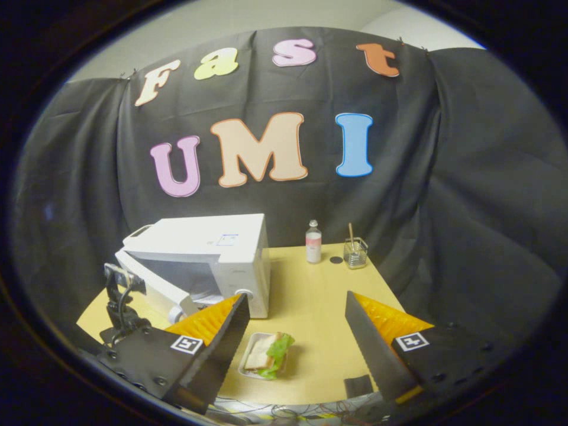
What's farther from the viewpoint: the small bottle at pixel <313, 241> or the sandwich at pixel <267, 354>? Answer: From the camera's viewpoint, the farther of the small bottle at pixel <313, 241> and the sandwich at pixel <267, 354> is the small bottle.
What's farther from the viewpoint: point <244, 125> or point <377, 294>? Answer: From the camera's viewpoint, the farther of point <244, 125> and point <377, 294> is point <244, 125>.
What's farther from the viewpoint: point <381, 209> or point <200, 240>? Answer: From the camera's viewpoint, the farther of point <381, 209> and point <200, 240> is point <381, 209>.
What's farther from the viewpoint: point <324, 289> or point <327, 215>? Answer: From the camera's viewpoint, the farther of point <324, 289> and point <327, 215> is point <327, 215>.
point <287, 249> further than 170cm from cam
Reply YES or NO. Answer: NO.
